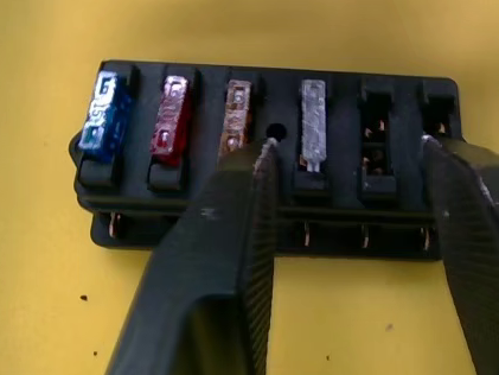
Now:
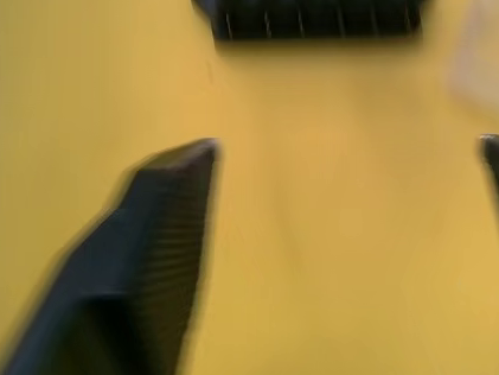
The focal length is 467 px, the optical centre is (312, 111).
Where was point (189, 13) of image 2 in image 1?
[71, 183]
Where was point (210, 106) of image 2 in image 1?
[74, 370]
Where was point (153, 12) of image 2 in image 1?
[15, 179]
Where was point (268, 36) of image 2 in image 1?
hidden
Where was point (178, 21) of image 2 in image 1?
[51, 198]
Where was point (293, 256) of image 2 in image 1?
out of view
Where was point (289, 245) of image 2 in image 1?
out of view
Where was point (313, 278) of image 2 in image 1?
out of view
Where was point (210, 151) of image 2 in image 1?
on the gripper
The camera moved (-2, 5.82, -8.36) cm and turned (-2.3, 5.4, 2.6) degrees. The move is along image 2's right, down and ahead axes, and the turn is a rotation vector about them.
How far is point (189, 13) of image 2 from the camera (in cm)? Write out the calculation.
Same point in image 1: (71, 183)
Lens distortion: small
With the camera's turn undone = (71, 183) rotated by (2.3, -5.4, -2.6) degrees = (17, 180)
Shift in x = 17 - 189 = -172 px
Pixels from centre = 17 - 312 = -295 px
Depth = (focal length · move right - pixels from centre · move ahead) / shift = (467 · (-2) - (-295) · (-8.36)) / (-172) = (-934 - 2466.2) / (-172) = -3400.2 / (-172) = 19.8 cm
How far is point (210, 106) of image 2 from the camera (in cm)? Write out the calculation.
Same point in image 1: (74, 370)
Lens distortion: too large to triangulate
Depth ≈ 18.3 cm
